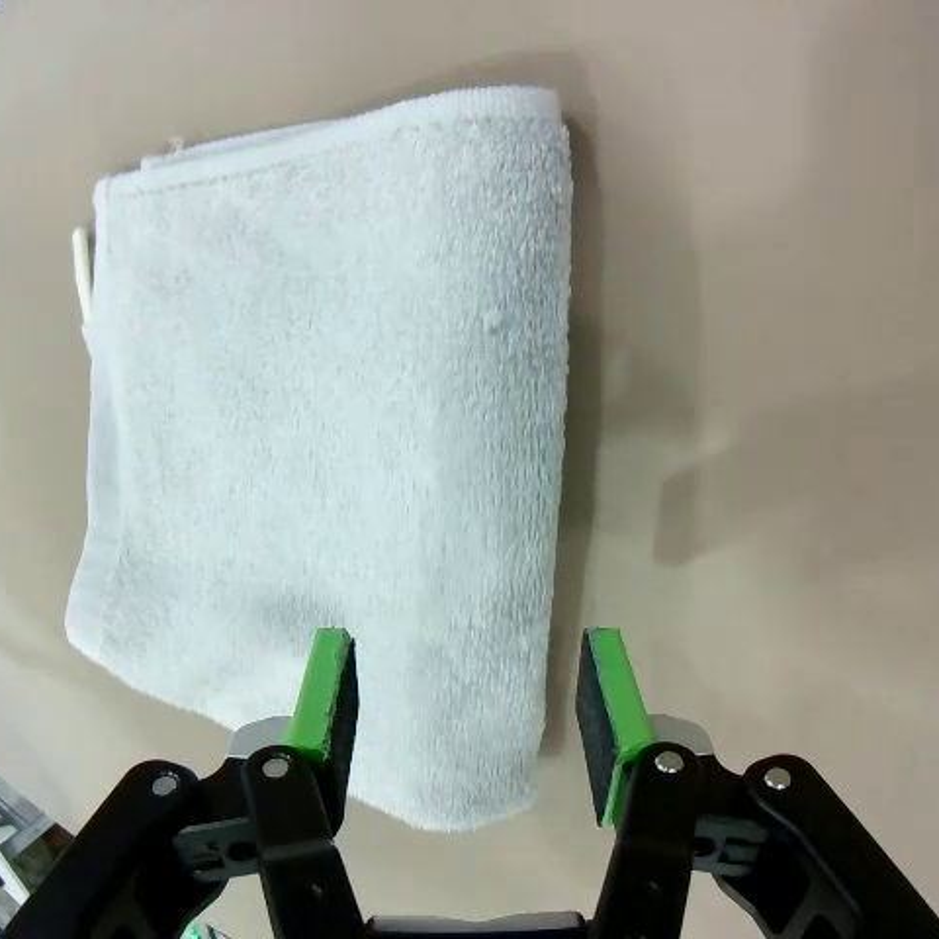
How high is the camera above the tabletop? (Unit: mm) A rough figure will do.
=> 163 millimetres
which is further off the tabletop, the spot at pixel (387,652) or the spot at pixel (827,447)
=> the spot at pixel (387,652)
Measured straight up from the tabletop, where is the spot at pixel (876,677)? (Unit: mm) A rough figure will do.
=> 0 millimetres
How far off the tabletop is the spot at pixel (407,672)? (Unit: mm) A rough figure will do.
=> 27 millimetres
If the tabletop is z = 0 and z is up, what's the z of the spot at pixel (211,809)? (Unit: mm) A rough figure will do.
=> 118 millimetres
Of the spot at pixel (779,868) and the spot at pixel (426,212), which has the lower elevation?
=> the spot at pixel (426,212)
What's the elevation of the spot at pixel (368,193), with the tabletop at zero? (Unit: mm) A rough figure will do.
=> 15 millimetres
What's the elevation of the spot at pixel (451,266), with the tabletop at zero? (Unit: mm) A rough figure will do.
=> 22 millimetres
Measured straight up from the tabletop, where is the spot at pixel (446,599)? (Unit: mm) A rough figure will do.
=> 24 millimetres
